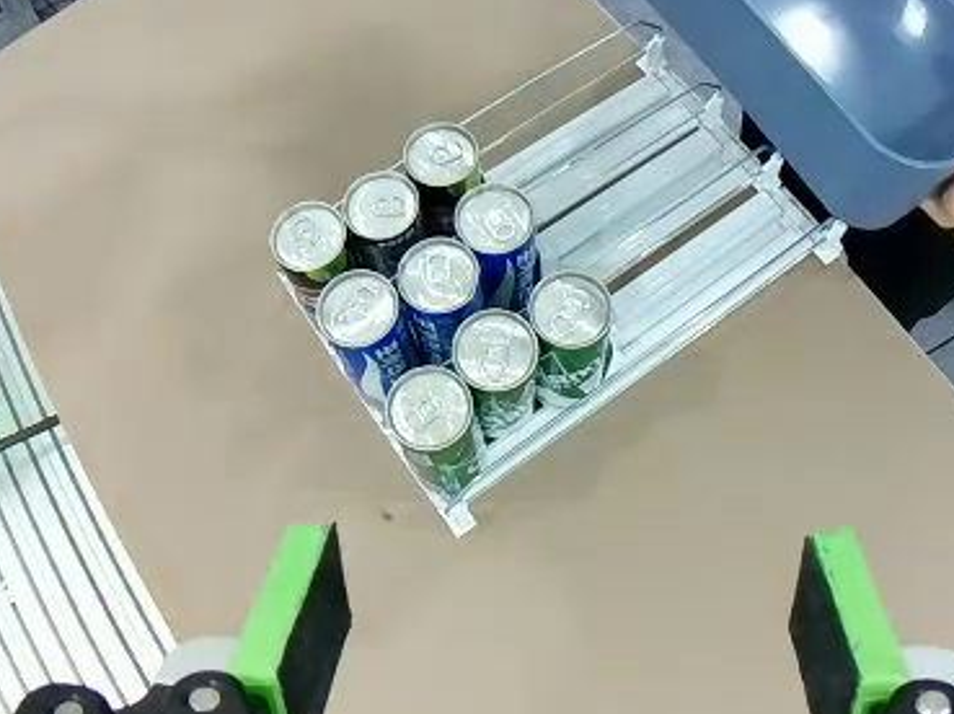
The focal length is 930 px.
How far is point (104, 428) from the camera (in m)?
0.677
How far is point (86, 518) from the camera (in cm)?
77.2
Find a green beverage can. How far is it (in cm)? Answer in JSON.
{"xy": [570, 309], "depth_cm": 56.7}
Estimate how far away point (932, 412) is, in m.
0.687
